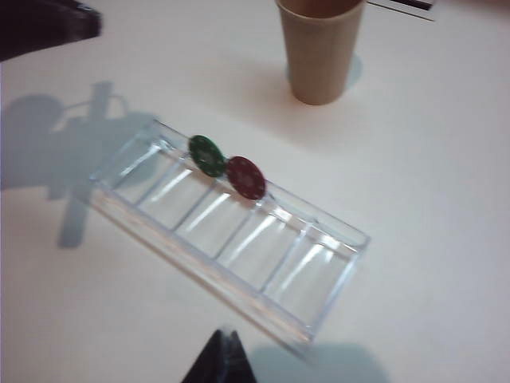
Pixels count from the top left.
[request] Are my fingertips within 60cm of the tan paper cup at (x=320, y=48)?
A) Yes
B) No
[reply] A
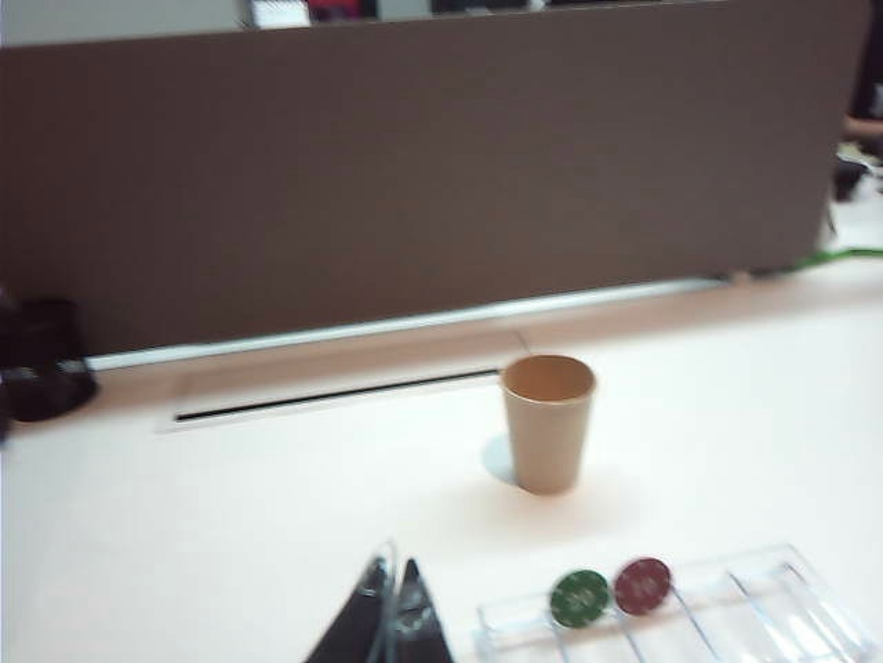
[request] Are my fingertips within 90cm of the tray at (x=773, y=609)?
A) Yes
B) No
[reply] A
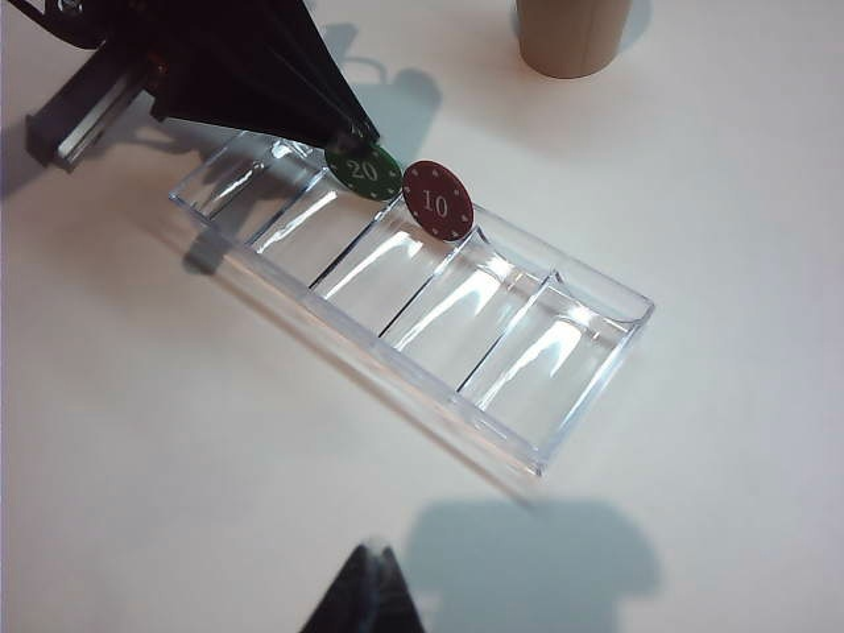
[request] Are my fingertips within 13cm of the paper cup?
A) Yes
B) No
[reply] B
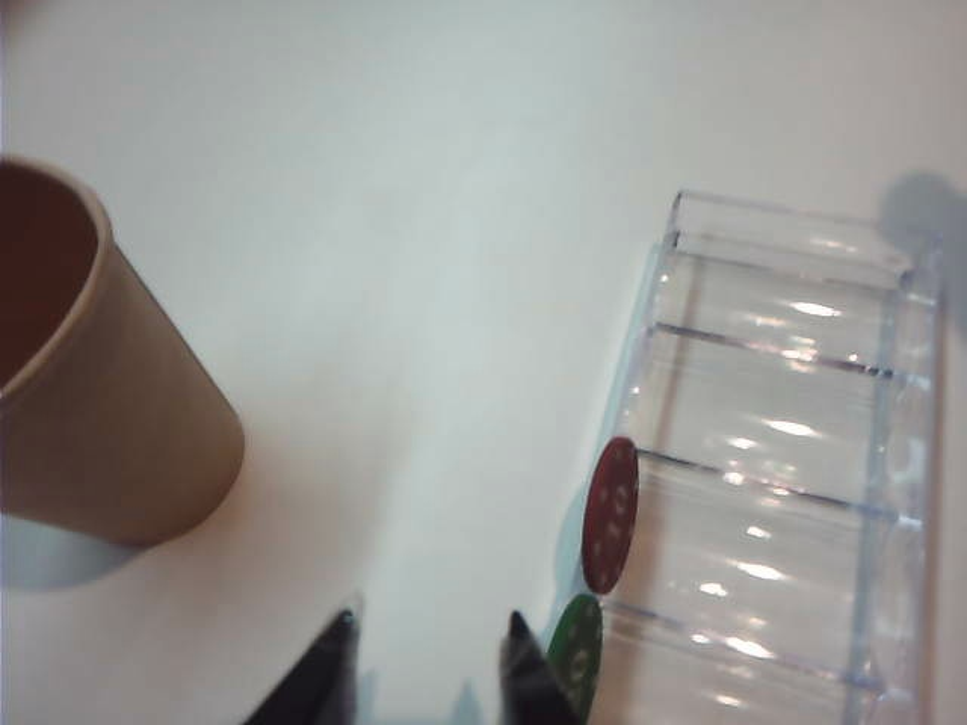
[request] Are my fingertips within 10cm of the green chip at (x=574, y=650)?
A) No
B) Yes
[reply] B
